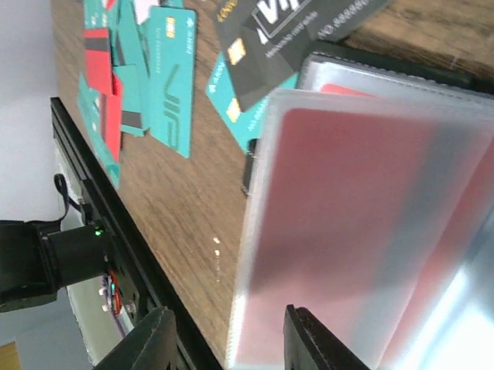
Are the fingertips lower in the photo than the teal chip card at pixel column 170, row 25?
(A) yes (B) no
A

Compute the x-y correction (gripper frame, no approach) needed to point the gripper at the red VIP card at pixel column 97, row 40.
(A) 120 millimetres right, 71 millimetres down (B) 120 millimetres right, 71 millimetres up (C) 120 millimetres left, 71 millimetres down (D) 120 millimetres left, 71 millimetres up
D

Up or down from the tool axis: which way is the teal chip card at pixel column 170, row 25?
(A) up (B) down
A

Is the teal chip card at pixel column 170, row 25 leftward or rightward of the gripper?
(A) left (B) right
A

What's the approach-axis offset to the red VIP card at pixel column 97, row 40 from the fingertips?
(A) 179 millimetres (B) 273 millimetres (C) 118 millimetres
B

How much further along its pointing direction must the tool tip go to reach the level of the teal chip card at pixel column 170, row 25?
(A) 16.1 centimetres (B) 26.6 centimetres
A

